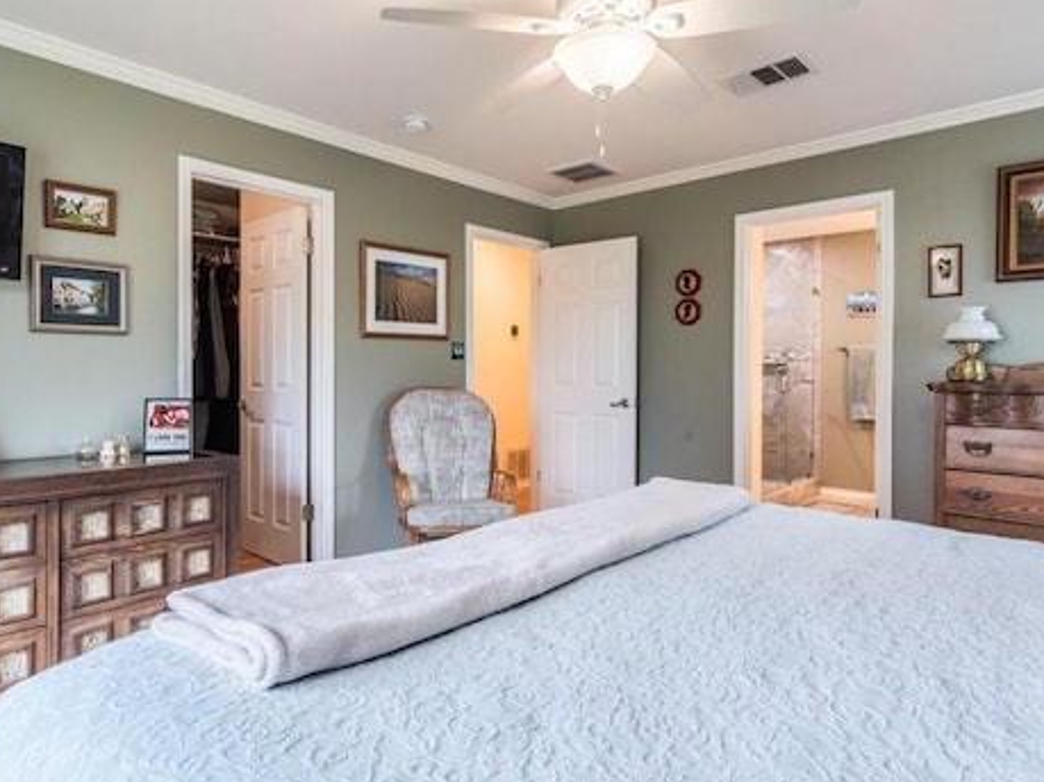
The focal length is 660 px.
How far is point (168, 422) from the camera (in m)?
2.701
